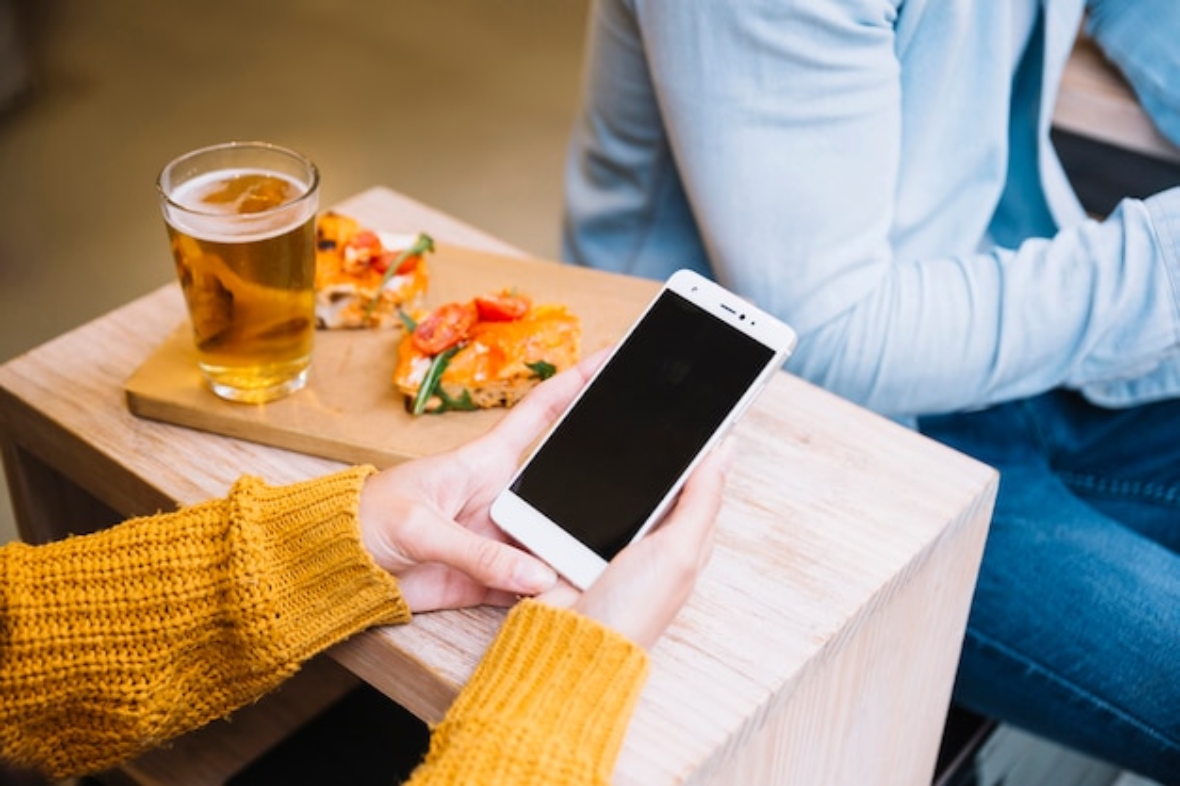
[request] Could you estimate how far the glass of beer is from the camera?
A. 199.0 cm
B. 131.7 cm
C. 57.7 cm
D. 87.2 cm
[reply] D
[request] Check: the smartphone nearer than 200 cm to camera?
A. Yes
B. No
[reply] A
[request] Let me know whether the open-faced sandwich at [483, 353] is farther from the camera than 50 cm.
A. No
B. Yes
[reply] B
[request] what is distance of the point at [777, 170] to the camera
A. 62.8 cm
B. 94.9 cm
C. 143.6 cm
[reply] B
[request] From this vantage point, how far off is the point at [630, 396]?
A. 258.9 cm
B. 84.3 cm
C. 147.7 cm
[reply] B
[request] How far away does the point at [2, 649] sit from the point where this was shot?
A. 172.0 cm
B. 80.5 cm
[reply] B
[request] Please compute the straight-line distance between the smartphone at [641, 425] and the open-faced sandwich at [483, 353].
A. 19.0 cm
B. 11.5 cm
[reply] B
